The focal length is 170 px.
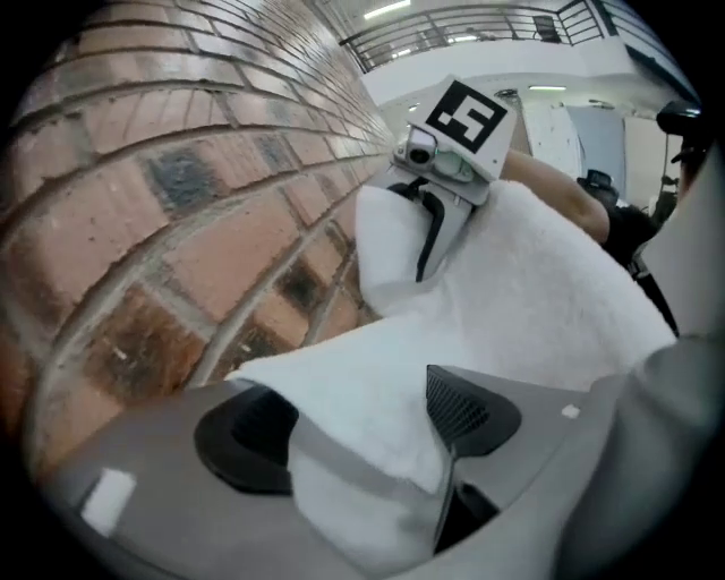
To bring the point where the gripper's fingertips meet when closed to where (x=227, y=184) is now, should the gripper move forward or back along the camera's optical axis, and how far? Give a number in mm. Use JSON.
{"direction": "back", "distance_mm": 20}

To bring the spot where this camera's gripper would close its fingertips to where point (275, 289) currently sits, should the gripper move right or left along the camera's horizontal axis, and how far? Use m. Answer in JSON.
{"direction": "left", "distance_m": 0.072}

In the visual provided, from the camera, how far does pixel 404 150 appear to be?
0.430ft

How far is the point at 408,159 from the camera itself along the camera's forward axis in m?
0.130

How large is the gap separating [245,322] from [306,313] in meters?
0.055

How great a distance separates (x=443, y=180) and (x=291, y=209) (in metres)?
0.148

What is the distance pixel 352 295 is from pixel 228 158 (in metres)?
0.191

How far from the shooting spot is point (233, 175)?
9.4cm

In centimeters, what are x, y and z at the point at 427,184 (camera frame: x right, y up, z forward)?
(6.5, 10.3, 14.8)

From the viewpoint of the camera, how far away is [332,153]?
247 millimetres

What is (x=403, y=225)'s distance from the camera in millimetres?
163

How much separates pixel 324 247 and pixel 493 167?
0.600ft

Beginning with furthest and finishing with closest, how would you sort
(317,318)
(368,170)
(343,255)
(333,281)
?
(368,170) → (343,255) → (333,281) → (317,318)

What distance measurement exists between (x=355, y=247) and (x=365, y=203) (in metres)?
0.094

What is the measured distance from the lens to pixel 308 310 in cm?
14.6

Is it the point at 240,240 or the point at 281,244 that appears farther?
the point at 281,244

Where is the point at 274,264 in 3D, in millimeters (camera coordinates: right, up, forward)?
(-67, 18, 122)

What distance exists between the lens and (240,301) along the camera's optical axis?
9.3 centimetres

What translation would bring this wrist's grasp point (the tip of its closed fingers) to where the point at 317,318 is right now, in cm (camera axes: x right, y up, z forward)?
(-4.9, 2.5, 4.4)

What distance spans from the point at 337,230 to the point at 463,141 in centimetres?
17.0

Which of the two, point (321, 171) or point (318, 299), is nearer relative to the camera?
point (318, 299)

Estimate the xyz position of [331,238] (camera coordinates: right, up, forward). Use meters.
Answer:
(-0.037, 0.060, 0.200)

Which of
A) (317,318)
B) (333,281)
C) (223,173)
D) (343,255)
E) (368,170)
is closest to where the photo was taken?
(223,173)

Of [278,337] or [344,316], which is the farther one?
[344,316]

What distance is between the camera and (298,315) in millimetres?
134

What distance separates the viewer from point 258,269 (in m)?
0.109

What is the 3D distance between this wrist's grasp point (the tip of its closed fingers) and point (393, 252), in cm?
11.1
